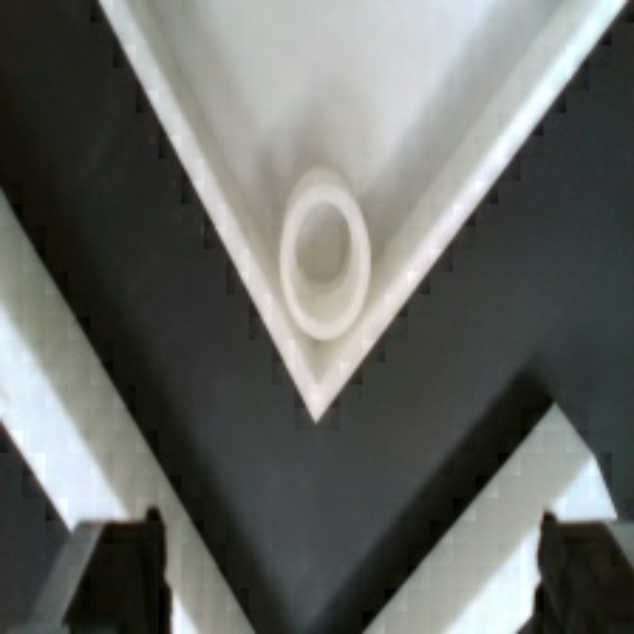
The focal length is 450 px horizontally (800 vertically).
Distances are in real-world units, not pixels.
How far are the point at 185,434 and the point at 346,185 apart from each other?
9.6cm

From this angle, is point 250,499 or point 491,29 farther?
point 250,499

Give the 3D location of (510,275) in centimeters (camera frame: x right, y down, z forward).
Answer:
(8.0, -0.9, 19.0)

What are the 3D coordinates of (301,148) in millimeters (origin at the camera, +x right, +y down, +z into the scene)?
(-8, -35, 171)

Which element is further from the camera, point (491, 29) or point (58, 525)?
point (58, 525)

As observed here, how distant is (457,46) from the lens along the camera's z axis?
169mm

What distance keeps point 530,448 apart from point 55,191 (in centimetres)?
20.4

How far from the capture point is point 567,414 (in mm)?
201

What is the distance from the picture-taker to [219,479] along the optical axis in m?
0.201

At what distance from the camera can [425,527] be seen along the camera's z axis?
20.9cm

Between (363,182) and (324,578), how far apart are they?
0.352 feet

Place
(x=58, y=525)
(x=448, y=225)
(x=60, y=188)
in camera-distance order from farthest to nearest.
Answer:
(x=58, y=525)
(x=60, y=188)
(x=448, y=225)

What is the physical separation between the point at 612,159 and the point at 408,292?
10.0cm

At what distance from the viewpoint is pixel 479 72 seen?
17.0 cm

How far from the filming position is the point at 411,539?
8.24 inches

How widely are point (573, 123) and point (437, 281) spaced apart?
65mm

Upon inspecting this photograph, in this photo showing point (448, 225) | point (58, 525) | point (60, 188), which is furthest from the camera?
point (58, 525)

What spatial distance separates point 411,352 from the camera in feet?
0.636

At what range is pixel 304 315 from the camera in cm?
15.3

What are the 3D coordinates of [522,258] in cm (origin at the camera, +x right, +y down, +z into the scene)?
(8.4, -1.3, 18.9)

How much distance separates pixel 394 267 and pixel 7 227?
14.6 cm

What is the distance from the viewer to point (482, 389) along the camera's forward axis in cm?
19.7

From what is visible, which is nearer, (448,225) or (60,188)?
(448,225)
